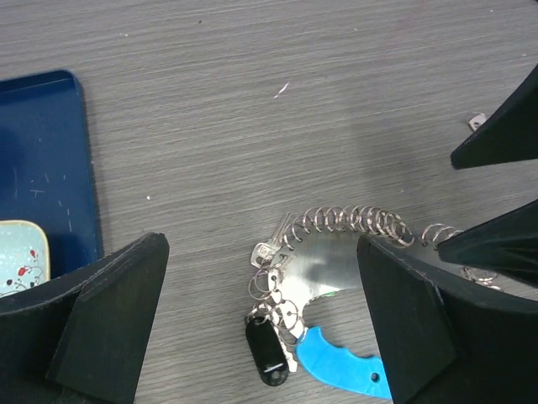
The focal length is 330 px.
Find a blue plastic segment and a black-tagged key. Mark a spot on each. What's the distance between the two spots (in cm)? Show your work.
Blue plastic segment: at (334, 366), depth ≈ 23.2 cm
Black-tagged key: at (264, 342), depth ≈ 23.7 cm
Gap across the image ≈ 5.2 cm
Depth gap = 23.7 - 23.2 = 0.5 cm
Total distance = sqrt(gap across the image^2 + depth gap^2) = sqrt(5.2^2 + 0.5^2) = 5.2 cm
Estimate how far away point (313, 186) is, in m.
0.284
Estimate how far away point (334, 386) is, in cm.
23.2
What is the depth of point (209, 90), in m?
0.317
